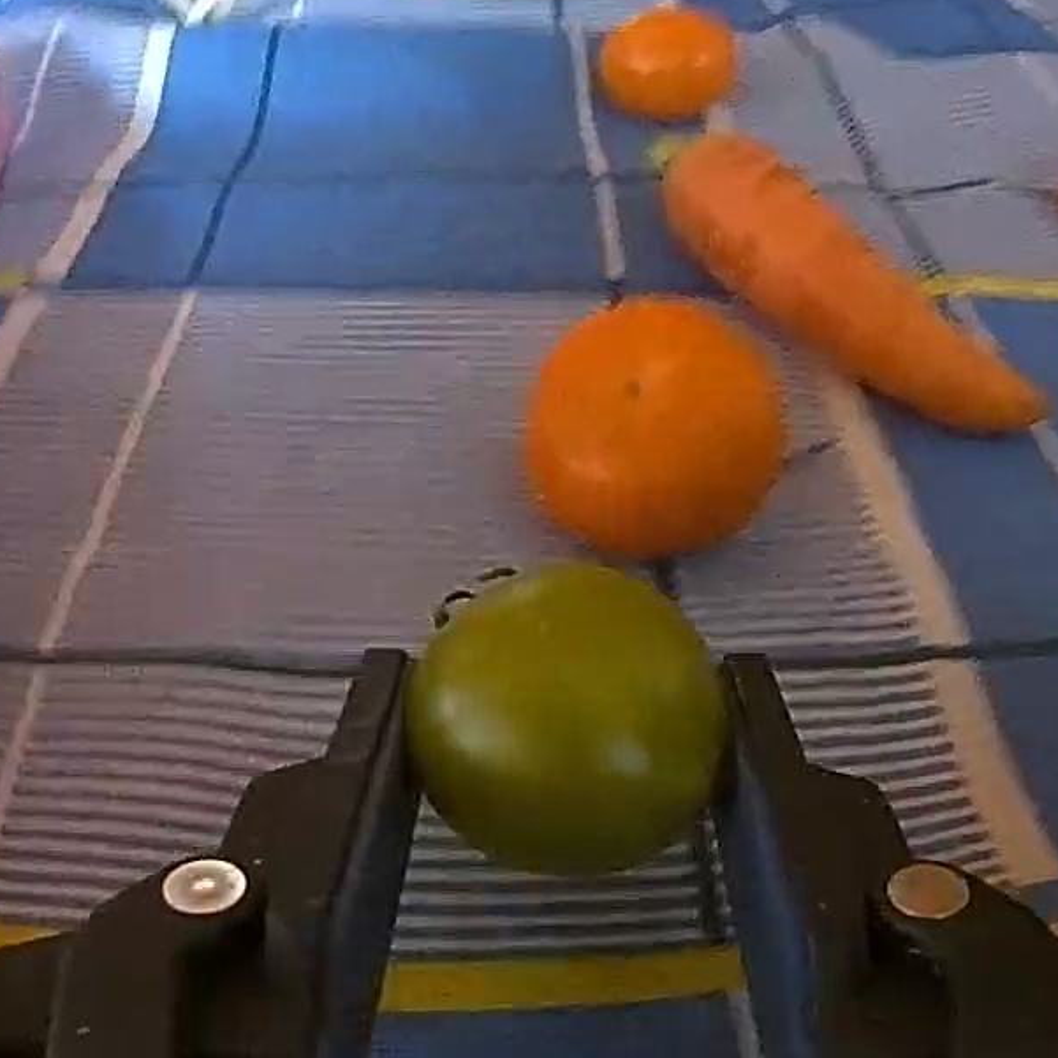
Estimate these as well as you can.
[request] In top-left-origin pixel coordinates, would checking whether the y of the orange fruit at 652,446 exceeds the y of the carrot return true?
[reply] yes
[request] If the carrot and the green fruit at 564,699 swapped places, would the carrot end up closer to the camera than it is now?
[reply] yes
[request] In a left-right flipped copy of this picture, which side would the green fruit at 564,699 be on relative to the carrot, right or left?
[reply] right
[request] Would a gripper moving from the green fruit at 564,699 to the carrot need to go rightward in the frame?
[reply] yes
